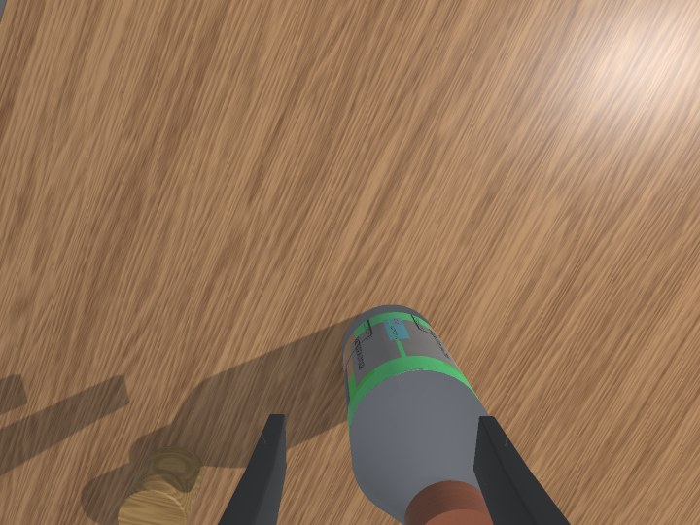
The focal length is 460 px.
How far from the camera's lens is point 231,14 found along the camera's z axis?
248mm

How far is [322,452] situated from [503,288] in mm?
162

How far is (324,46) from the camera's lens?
253 millimetres

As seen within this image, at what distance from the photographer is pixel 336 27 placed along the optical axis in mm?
252

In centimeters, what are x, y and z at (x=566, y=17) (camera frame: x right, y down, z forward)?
(12.2, -13.8, 25.7)

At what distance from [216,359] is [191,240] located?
0.252 feet

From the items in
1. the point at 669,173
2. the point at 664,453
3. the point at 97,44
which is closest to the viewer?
the point at 97,44

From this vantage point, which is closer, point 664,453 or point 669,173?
point 669,173

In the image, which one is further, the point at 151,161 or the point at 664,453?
the point at 664,453

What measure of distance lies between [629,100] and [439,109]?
0.11 metres

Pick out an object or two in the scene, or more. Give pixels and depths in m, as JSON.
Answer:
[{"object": "bottle", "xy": [411, 421], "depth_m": 0.173}]

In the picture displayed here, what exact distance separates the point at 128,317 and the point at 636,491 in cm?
36.9

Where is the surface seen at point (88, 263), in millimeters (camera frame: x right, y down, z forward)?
(-156, 1, 273)

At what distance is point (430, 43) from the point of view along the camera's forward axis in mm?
256

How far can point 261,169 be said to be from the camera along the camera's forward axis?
266 millimetres

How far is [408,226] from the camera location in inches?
10.94

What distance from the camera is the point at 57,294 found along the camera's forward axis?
0.904 feet

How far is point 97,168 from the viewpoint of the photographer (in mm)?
261
